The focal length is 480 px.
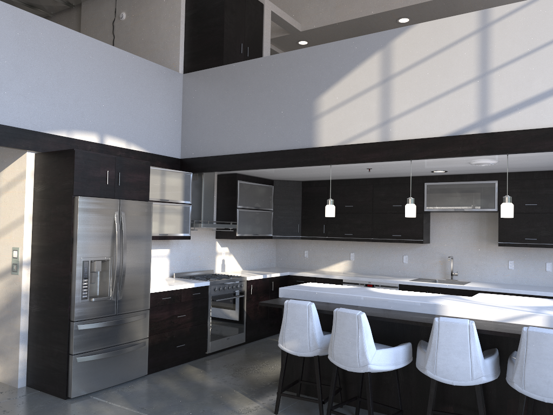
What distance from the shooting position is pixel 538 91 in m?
3.97

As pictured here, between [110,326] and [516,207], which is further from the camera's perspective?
[516,207]

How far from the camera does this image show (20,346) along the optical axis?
4.44m

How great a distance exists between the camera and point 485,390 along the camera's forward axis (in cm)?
357

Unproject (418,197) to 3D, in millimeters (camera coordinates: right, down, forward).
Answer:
(1917, -235, 6476)

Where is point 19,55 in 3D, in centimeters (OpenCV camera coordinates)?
(-237, -146, 441)

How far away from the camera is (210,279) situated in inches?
238

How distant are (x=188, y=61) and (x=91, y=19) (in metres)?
2.17

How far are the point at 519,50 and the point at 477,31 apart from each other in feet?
1.35

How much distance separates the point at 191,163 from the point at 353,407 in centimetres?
345

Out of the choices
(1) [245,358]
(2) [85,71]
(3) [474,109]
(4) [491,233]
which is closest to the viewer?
(3) [474,109]

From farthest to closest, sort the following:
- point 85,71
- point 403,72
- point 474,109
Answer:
point 85,71, point 403,72, point 474,109

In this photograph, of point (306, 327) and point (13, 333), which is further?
point (13, 333)

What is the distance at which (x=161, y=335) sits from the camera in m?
5.01

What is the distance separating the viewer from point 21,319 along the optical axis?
4.44 m

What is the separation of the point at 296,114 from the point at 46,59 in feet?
8.35

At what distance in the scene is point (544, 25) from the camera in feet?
13.0

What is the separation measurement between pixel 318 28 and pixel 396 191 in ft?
9.24

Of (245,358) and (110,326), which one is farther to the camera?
(245,358)

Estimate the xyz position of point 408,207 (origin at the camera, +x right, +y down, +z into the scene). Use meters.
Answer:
(1.26, -0.07, 4.57)

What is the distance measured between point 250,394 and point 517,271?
12.5 feet

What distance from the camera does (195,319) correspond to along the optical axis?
214 inches

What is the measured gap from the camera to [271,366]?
17.4 ft
